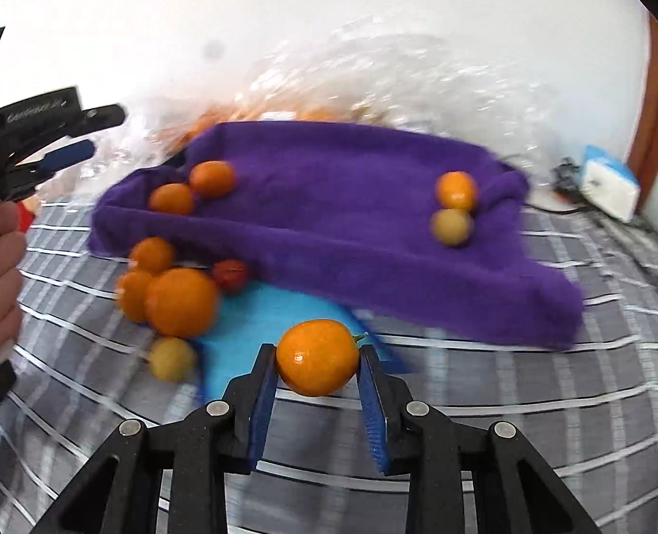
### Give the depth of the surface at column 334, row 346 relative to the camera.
around 4.1 inches

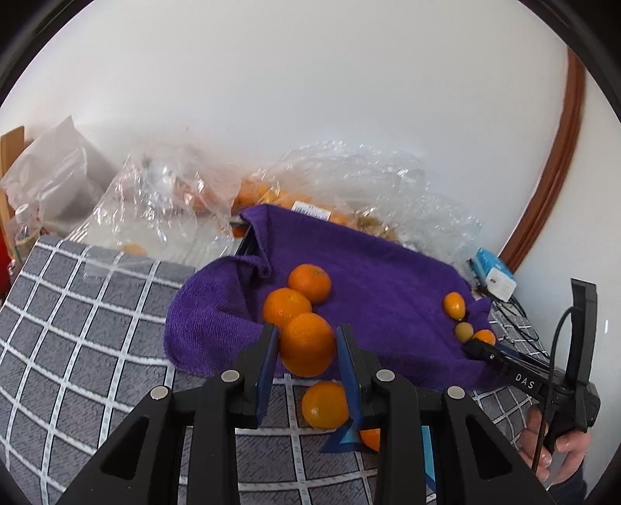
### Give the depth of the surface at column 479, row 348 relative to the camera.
around 7.7 inches

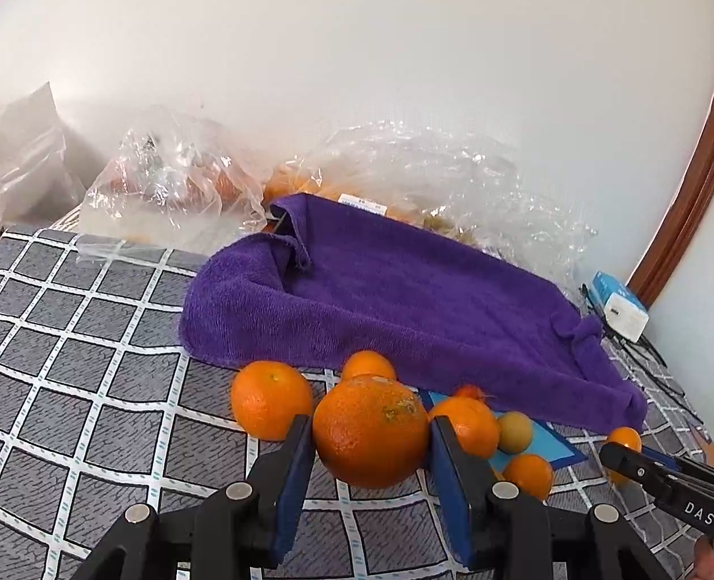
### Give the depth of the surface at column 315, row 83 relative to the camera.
around 16.0 inches

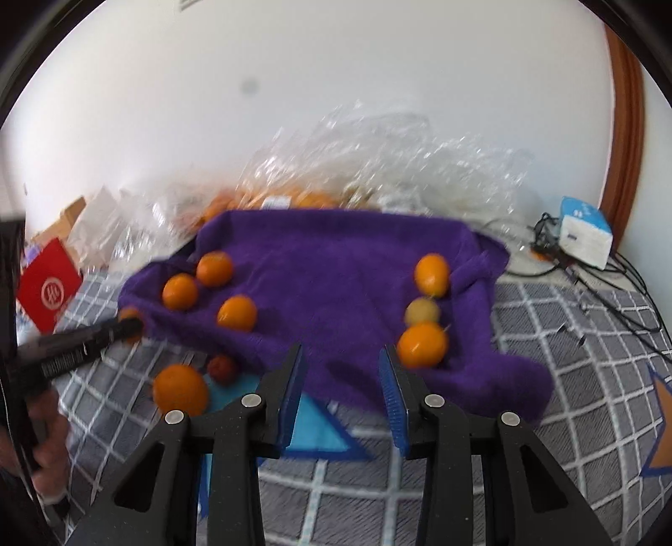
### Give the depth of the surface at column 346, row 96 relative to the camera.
around 12.9 inches

